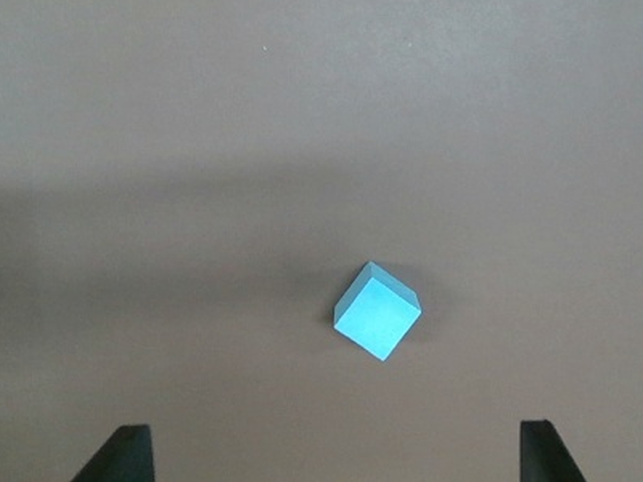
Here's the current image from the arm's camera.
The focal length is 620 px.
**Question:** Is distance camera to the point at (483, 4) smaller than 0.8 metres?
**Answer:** Yes.

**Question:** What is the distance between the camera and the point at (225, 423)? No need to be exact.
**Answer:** 0.67 metres.

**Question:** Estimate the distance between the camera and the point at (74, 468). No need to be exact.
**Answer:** 0.69 metres.

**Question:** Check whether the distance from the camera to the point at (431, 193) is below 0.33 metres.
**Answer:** No.

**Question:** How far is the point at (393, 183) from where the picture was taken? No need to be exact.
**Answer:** 0.61 metres.

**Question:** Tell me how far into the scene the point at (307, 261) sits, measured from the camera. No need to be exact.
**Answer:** 0.63 metres.

